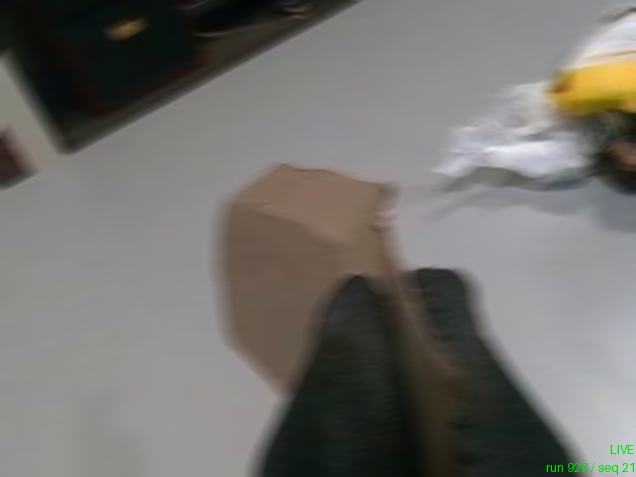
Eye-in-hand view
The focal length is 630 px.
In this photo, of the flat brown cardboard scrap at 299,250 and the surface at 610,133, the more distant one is the surface at 610,133.
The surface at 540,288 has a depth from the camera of 0.253 m.
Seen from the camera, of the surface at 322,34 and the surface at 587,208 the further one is the surface at 322,34.
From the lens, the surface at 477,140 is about 0.322 m away.
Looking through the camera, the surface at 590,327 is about 0.228 m away.
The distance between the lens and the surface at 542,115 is 0.326 m.
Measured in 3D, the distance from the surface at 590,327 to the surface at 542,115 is 0.139 m.
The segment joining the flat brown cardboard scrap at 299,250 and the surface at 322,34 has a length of 0.590 m.
